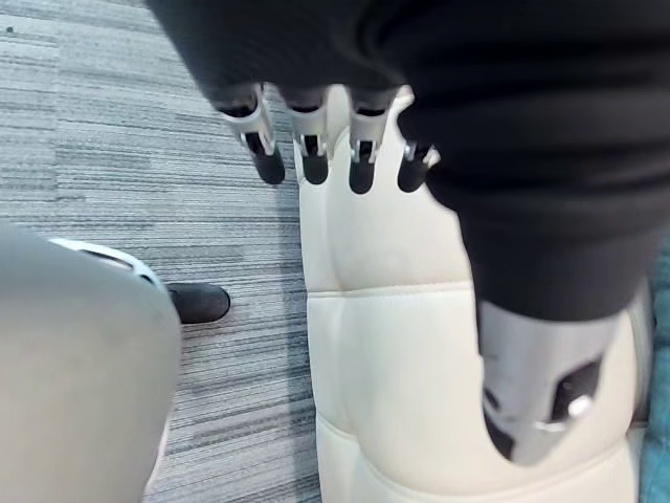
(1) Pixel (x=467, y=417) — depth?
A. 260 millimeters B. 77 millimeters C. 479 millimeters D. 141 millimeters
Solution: A
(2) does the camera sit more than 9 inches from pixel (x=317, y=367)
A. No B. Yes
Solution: B
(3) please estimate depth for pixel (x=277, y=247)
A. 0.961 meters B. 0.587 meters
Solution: B
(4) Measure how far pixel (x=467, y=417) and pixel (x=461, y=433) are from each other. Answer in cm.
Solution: 1.4 centimeters
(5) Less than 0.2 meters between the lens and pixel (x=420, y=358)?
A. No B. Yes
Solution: A
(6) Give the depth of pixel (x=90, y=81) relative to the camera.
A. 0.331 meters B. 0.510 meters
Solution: B
